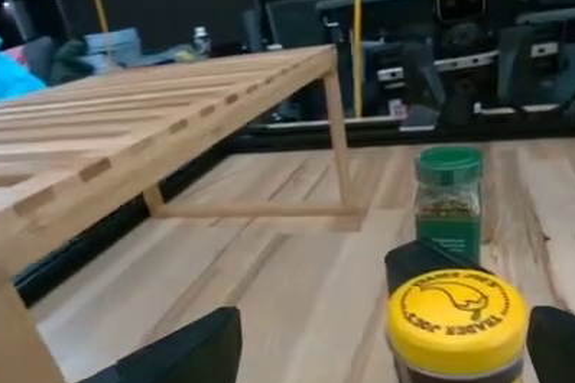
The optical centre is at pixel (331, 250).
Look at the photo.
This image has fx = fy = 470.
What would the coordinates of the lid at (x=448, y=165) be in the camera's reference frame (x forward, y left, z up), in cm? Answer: (29.6, -7.4, 5.5)
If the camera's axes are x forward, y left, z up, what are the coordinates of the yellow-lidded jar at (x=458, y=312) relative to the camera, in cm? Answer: (15.9, -4.3, -2.1)
